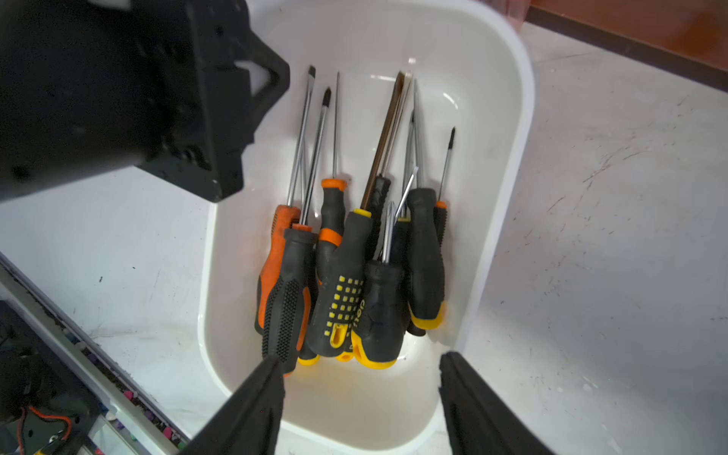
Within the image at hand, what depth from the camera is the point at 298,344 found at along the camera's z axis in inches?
7.05

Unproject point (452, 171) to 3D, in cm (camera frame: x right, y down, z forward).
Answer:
(7.0, -3.7, 19.3)

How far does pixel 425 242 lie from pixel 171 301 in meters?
0.264

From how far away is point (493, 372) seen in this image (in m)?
0.199

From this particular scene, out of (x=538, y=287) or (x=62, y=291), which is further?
(x=62, y=291)

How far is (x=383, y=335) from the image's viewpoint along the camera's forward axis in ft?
0.529

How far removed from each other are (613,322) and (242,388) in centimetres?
25.5

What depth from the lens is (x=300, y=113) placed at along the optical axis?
20.1 centimetres

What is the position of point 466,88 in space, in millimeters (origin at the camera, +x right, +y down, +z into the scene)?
(73, -87, 175)

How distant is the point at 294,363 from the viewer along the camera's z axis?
17.8cm

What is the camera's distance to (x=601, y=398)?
0.606 ft

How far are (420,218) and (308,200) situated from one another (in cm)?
9.0

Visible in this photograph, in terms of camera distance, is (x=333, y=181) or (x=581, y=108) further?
(x=581, y=108)

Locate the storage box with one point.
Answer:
(508, 157)

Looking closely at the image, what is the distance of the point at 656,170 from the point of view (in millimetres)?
205

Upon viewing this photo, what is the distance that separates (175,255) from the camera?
27.2 centimetres

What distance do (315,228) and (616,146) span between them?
0.260 metres

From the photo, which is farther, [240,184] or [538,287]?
[538,287]
